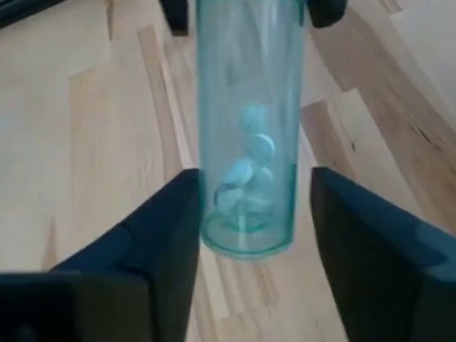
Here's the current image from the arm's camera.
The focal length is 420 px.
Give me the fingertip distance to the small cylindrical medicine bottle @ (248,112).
2.6 centimeters

